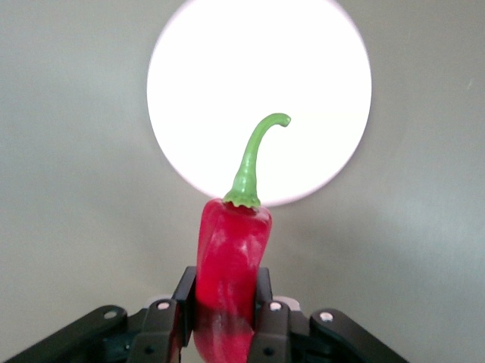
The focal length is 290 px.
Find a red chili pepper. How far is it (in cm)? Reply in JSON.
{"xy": [236, 223], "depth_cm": 13.6}
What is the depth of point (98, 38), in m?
0.29
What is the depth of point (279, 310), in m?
0.12
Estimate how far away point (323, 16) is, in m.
0.26
